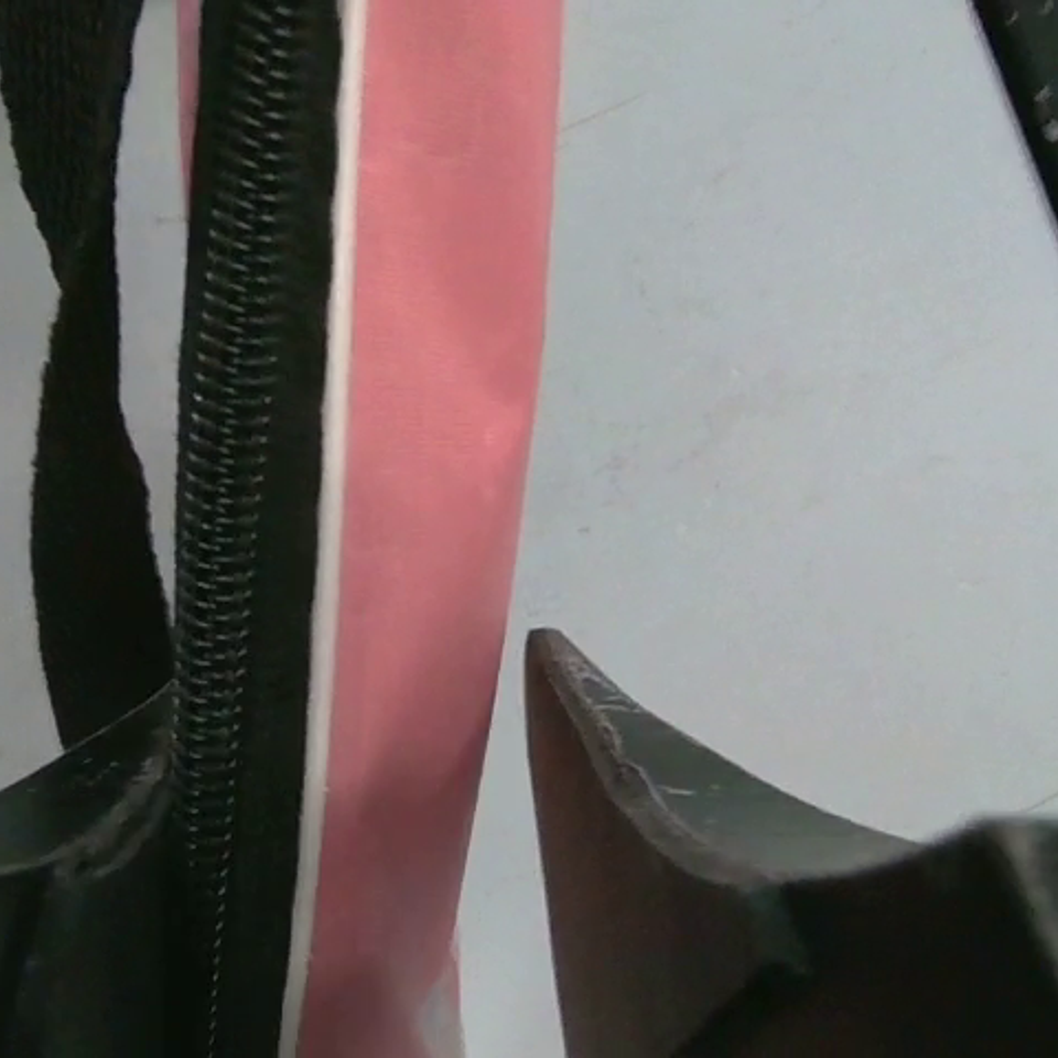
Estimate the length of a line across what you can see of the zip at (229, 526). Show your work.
True size ≈ 1.2 cm
Edges: (176, 523), (315, 531)
Apparent size = √((315 − 176)² + (531 − 523)²) = 139 px
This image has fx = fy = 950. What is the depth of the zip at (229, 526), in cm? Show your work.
Depth = focal length × true size / apparent size = 950 × 1.2 / 139 = 8.2 cm
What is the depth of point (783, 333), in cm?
30.1
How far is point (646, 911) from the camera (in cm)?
4.6
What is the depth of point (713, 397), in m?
0.31
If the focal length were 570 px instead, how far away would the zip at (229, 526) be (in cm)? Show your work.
Depth = focal length × true size / apparent size = 570 × 1.2 / 139 = 4.9 cm
